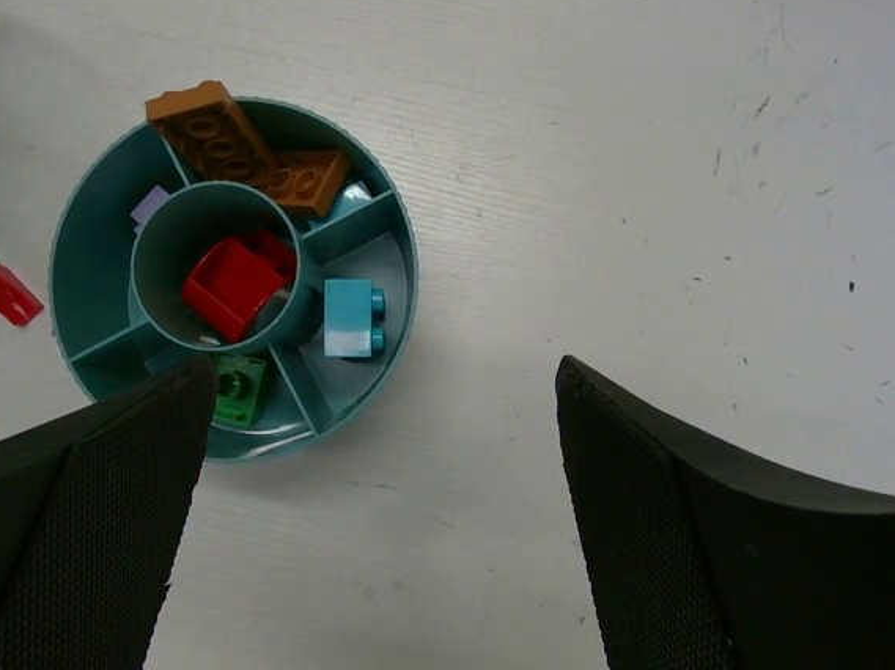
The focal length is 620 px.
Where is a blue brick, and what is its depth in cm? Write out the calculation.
Location: (354, 304)
Opposite edges: (354, 280), (354, 357)
Span in pixels = 357 − 280 = 77 px
True span ≈ 3.1 cm
Distance = focal length × true span ÷ span in pixels = 620 × 3.1 ÷ 77 = 25.0 cm
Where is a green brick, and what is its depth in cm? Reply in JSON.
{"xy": [239, 375], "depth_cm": 28.8}
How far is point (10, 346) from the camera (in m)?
0.34
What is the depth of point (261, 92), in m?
0.35
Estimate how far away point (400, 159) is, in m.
0.35
